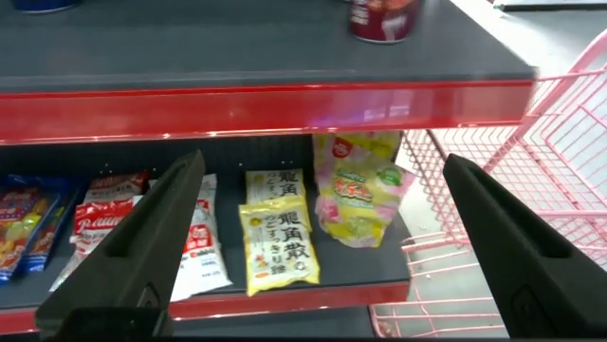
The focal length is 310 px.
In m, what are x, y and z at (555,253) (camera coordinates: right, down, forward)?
(0.066, 0.020, 0.081)

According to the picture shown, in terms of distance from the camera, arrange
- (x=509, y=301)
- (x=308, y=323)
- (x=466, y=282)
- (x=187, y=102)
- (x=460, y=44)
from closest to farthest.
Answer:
1. (x=509, y=301)
2. (x=187, y=102)
3. (x=460, y=44)
4. (x=308, y=323)
5. (x=466, y=282)

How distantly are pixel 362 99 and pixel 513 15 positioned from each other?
340.1 centimetres

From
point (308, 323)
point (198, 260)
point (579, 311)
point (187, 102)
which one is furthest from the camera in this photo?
point (308, 323)

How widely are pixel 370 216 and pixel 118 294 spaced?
0.502 meters

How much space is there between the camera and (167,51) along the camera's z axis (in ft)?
0.917

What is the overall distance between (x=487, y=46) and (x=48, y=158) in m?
0.782

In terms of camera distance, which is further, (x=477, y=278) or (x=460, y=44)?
(x=477, y=278)

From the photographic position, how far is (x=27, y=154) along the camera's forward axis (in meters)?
0.632

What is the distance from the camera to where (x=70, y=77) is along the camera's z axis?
24.2 cm

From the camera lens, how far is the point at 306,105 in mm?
253

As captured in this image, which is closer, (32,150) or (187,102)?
(187,102)

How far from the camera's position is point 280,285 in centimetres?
52.2

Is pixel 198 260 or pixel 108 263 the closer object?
pixel 108 263

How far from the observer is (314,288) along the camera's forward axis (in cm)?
53.7

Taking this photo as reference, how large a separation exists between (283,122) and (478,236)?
7.18 inches

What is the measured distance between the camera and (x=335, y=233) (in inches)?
23.49

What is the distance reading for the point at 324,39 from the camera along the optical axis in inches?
11.86

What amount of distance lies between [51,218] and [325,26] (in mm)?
637

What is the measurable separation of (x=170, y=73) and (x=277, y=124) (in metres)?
0.094

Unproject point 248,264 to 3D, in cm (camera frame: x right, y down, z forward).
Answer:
(-9.5, 15.7, 54.6)

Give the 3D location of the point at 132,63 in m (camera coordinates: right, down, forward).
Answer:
(-0.144, -0.094, 0.263)

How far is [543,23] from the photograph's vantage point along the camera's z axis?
2.707m
